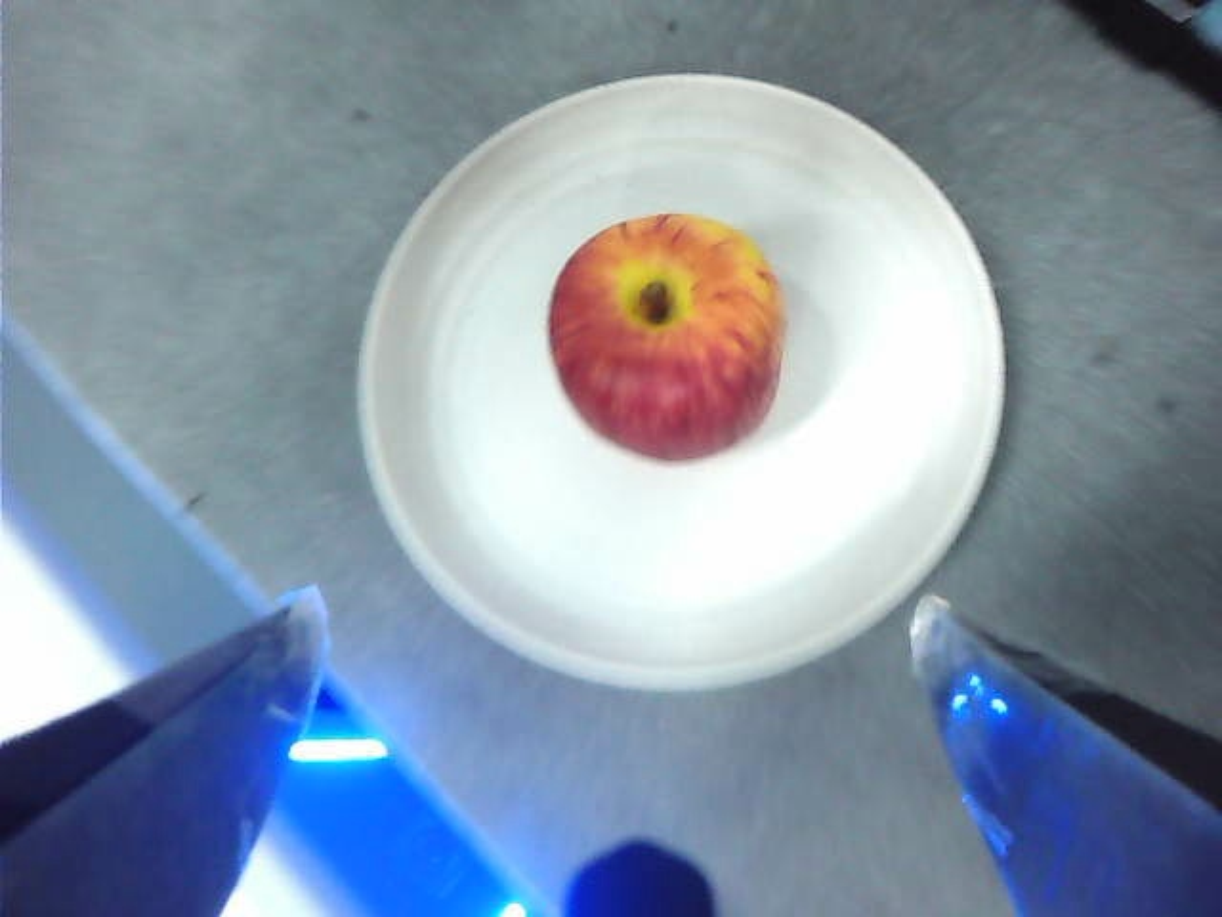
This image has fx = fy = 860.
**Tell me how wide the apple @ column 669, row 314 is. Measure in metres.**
0.064m

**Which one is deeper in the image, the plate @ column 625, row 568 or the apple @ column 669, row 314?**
the plate

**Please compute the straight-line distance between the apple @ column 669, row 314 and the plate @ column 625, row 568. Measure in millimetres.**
92mm

